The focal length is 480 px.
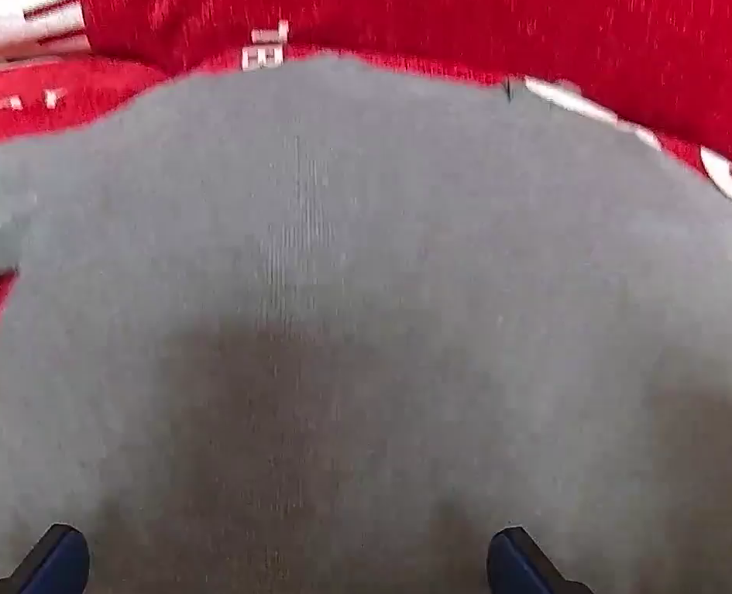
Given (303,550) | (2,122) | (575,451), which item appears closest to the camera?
(303,550)

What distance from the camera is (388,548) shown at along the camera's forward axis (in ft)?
0.392

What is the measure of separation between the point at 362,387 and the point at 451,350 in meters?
0.034

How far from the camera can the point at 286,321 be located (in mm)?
157

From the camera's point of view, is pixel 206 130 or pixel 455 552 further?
pixel 206 130

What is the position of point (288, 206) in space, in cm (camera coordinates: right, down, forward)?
(-3.1, -3.8, 19.3)

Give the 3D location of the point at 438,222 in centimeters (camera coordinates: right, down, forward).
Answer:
(3.0, -3.1, 19.7)

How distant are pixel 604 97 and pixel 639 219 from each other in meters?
0.202

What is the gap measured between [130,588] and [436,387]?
0.112 metres

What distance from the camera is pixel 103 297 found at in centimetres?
15.7

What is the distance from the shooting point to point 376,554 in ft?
0.388

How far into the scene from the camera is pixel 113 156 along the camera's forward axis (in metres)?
0.220

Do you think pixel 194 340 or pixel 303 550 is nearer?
pixel 303 550

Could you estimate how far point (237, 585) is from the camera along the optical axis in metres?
0.109

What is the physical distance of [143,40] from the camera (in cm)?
35.8

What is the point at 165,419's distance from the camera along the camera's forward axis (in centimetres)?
13.4

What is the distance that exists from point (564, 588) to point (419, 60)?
0.370 meters

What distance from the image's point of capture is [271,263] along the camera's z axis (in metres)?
0.171

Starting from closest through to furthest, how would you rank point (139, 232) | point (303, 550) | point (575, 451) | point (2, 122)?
point (303, 550) < point (575, 451) < point (139, 232) < point (2, 122)

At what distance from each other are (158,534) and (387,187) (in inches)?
6.52

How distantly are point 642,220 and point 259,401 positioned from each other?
0.218 m

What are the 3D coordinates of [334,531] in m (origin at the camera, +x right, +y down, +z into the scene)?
(-0.007, 0.065, 0.121)

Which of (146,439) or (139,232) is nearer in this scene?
(146,439)
